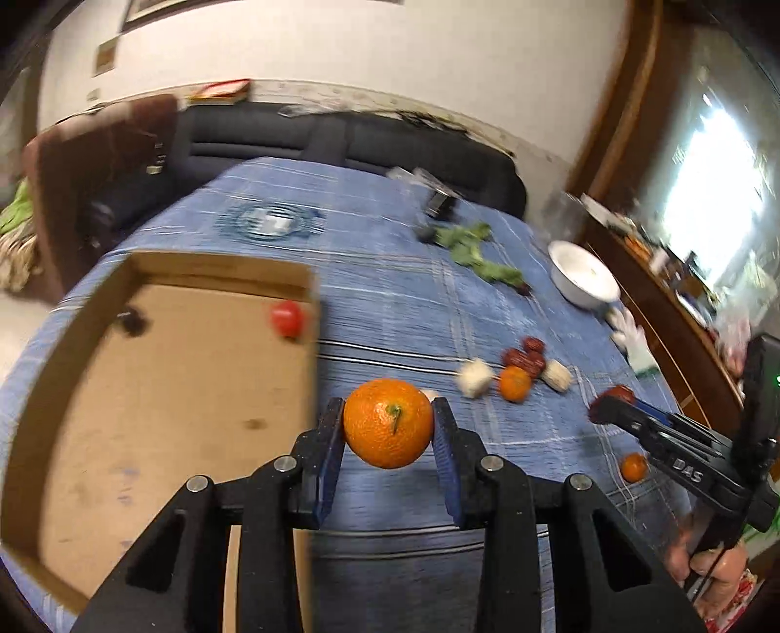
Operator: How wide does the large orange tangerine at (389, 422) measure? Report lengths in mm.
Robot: I'd say 33 mm.
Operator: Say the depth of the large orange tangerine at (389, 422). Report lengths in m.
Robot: It's roughly 0.100 m from the lens.
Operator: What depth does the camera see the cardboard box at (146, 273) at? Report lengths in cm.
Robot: Approximately 22.7 cm.
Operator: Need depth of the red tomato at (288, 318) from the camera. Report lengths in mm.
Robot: It's roughly 228 mm from the lens.
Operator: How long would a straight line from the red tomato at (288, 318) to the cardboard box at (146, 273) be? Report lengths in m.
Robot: My estimate is 0.173 m.
